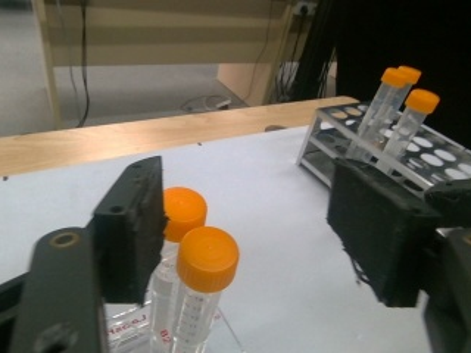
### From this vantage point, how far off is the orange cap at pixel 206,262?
10.3 cm

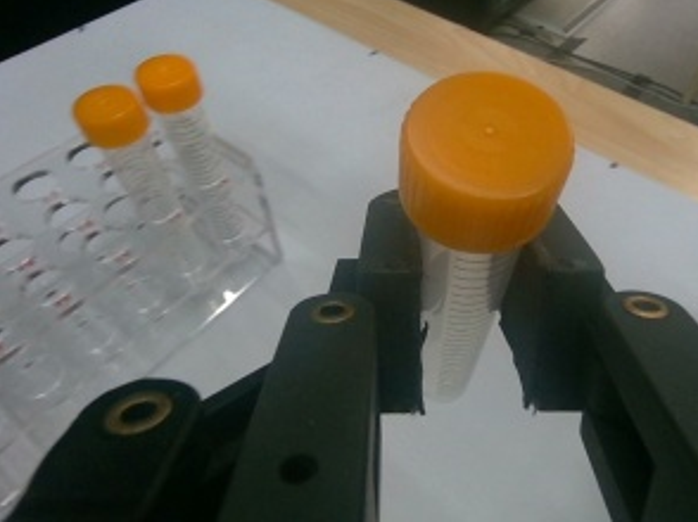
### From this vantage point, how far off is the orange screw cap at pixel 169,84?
17.7 cm

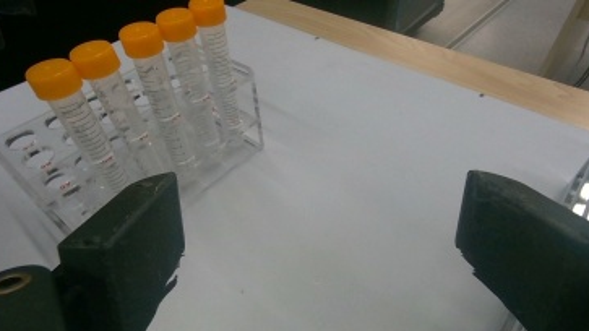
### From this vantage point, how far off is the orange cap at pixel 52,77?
15.8 cm

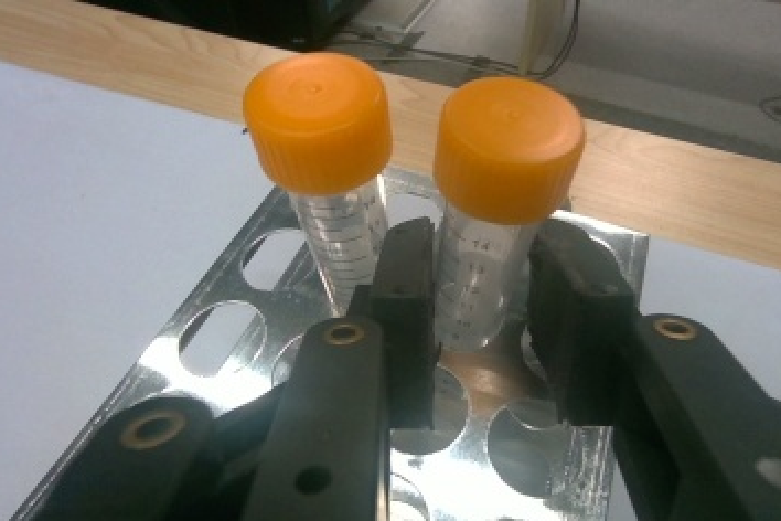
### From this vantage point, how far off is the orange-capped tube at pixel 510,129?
6.5 cm

